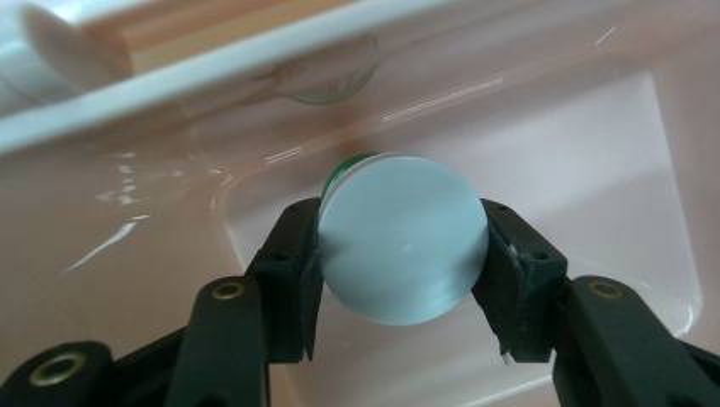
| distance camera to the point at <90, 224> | 16 cm |
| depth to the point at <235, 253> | 17 cm |
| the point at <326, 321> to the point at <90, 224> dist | 11 cm |
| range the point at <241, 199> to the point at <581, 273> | 16 cm |
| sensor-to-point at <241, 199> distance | 16 cm |
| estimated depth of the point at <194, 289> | 17 cm |
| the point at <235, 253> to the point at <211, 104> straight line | 7 cm |
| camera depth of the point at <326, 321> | 17 cm |
